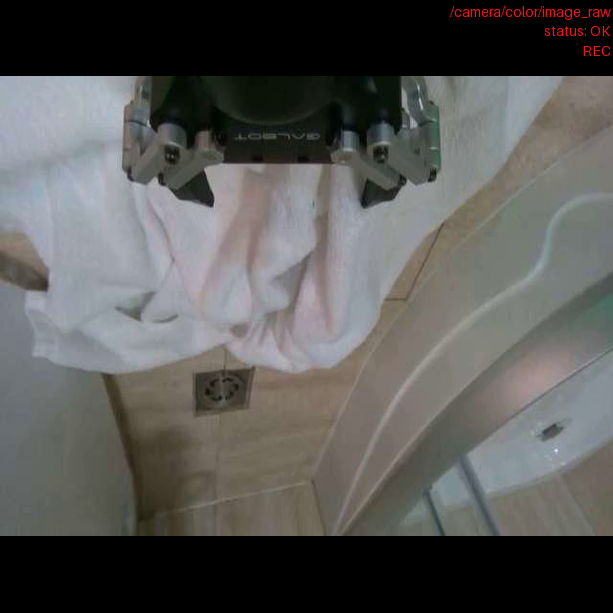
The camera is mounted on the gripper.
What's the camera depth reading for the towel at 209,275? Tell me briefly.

Around 336 mm.

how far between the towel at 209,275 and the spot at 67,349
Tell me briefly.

Best guess: 161 mm.

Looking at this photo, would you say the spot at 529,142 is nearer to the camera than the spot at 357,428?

Yes

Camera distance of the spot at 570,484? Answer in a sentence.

The camera is 1006 mm from the spot at 570,484.

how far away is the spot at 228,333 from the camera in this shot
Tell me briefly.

Looks like 406 mm.

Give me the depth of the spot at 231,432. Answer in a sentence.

The depth is 617 mm.

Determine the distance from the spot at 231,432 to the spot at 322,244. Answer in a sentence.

The distance is about 437 mm.

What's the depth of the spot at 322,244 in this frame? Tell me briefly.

281 mm.

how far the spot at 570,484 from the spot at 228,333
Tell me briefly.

Roughly 1202 mm in a straight line.

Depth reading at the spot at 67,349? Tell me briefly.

Looks like 332 mm.

